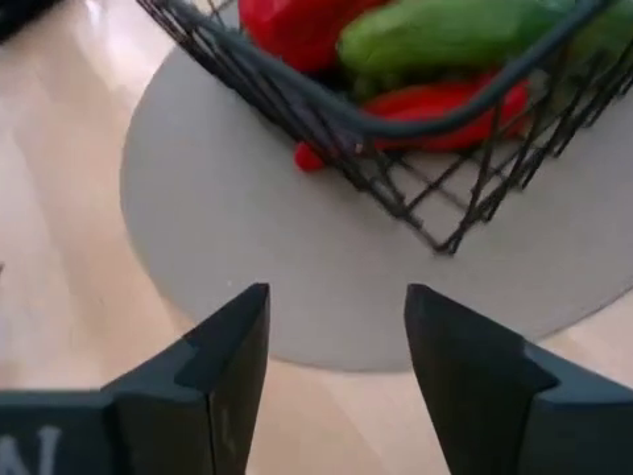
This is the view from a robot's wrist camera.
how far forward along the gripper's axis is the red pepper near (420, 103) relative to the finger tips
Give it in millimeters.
142 mm
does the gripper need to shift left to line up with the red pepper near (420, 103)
Nope
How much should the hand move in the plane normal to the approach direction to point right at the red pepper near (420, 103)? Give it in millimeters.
Right 53 mm, up 44 mm
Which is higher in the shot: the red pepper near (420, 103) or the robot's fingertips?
The red pepper near (420, 103)
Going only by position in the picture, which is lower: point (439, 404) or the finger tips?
Point (439, 404)
